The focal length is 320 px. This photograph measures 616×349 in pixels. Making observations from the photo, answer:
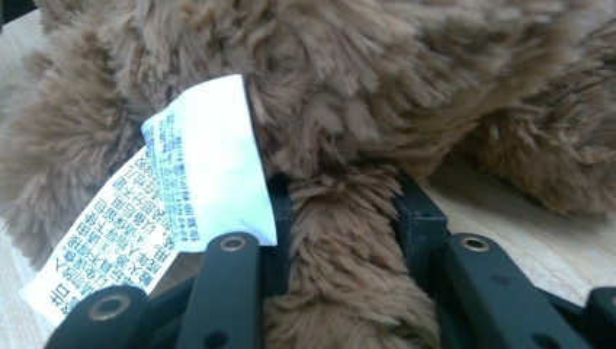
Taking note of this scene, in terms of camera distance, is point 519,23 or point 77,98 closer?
point 519,23

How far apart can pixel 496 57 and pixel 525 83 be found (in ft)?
0.04

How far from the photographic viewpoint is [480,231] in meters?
0.12

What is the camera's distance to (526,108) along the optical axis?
0.271ft

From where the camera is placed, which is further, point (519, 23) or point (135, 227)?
point (135, 227)

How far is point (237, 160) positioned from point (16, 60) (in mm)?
358

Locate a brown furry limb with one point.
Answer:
[342,240]

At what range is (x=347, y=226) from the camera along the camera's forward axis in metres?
0.08

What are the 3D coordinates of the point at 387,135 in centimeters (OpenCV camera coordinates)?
(2.0, -0.9, 7.8)

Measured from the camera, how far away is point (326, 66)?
0.232ft

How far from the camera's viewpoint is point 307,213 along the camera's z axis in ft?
0.27

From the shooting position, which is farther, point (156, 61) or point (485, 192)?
point (485, 192)

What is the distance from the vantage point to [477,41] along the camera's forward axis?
66 mm

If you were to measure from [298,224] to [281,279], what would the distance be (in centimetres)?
1.4

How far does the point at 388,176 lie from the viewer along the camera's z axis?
86 millimetres

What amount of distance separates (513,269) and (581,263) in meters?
0.07

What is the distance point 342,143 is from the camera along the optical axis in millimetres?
79

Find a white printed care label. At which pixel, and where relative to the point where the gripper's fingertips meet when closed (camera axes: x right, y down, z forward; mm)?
(175,197), offset (-44, -1, -29)

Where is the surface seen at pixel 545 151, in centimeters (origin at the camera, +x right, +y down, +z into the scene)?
(6.4, -0.6, 8.4)
